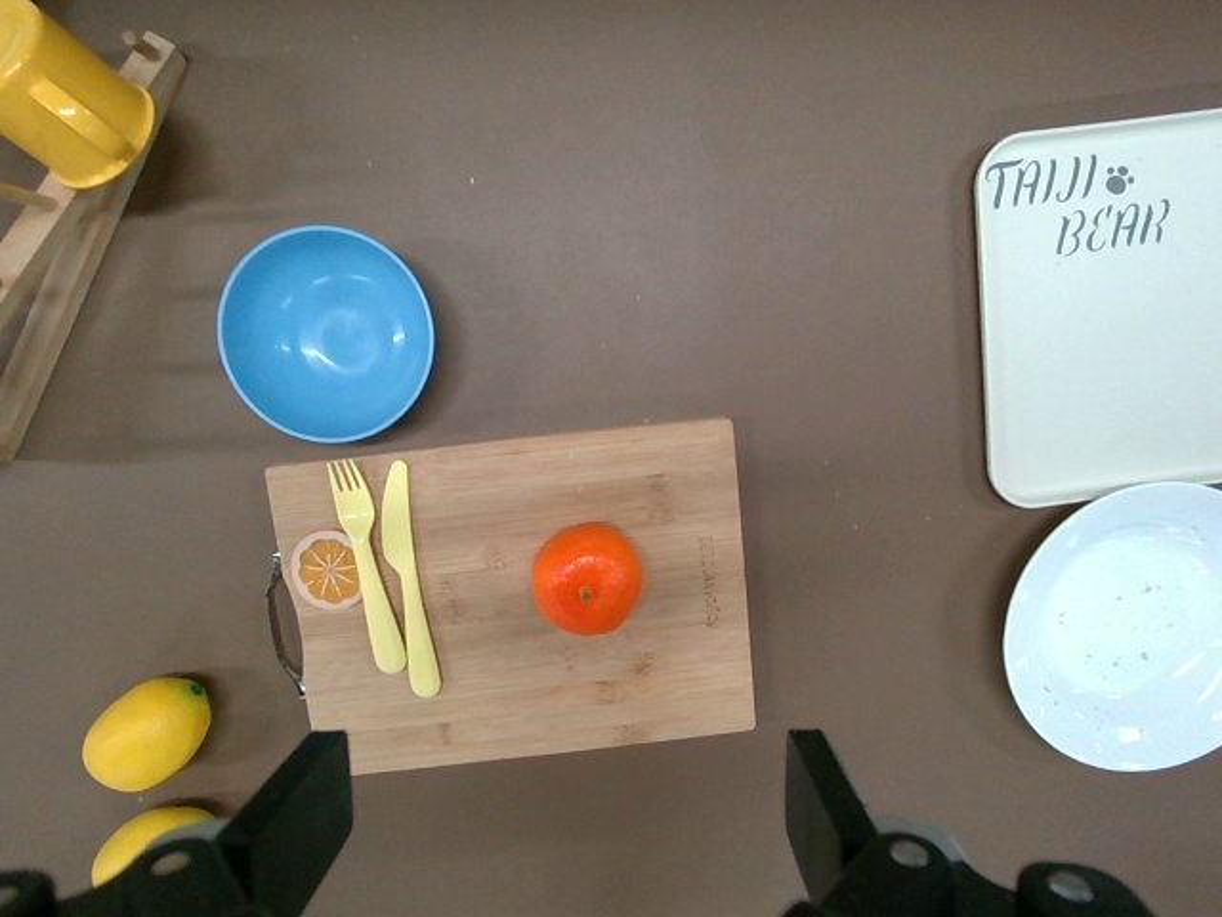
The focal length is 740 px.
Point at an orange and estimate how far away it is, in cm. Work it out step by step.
Location: (587, 574)
Edges: (588, 522), (588, 633)
Size in the image = 633 - 522 = 111 px
Physical size ≈ 7.3 cm
Depth = focal length * physical size / size in the image = 740 * 7.3 / 111 = 48.7 cm
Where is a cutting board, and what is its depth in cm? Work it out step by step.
Location: (531, 688)
Edges: (297, 621), (743, 573)
Size in the image = sqrt((743 - 297)^2 + (621 - 573)^2) = 449 px
Physical size ≈ 32.3 cm
Depth = focal length * physical size / size in the image = 740 * 32.3 / 449 = 53.2 cm
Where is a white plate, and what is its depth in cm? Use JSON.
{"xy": [1114, 621], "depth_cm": 56.7}
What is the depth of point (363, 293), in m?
0.497
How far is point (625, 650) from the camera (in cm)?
54.2
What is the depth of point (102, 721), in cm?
49.9
